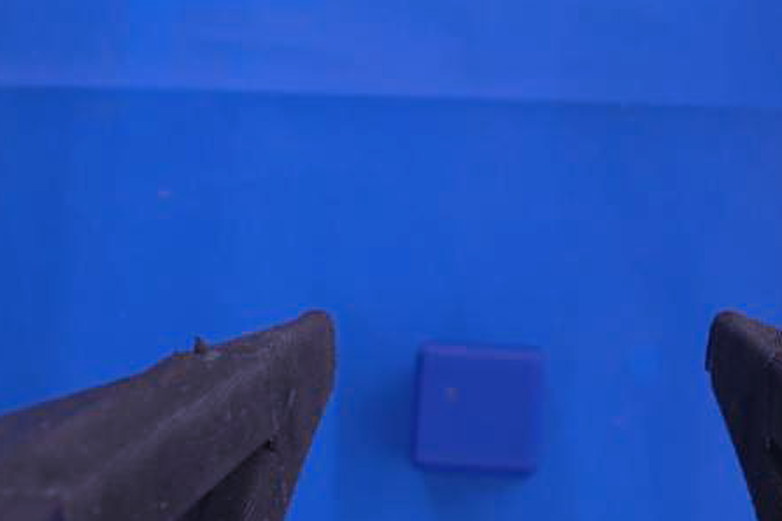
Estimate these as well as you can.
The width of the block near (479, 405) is 4.0 centimeters.
